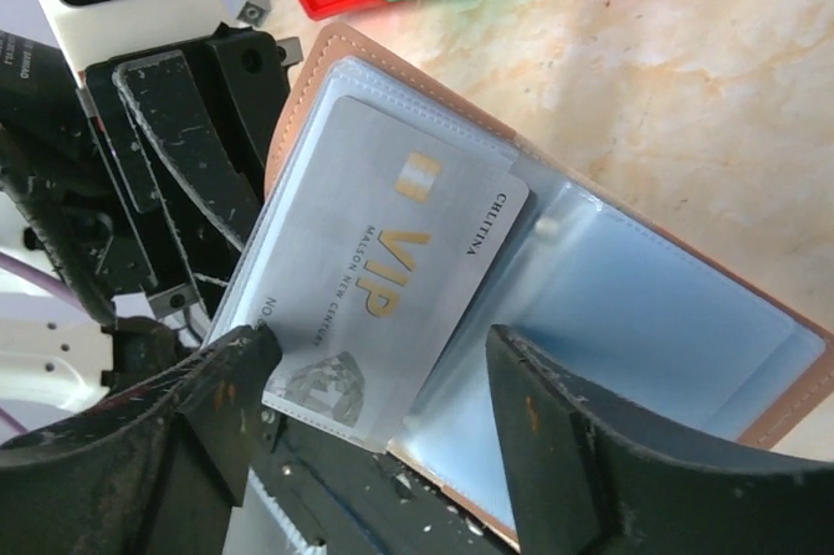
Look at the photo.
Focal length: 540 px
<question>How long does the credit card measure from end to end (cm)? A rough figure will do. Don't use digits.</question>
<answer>eight centimetres</answer>
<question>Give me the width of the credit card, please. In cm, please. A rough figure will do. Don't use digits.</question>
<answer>six centimetres</answer>
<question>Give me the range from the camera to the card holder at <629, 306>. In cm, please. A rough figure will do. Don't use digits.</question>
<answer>thirteen centimetres</answer>
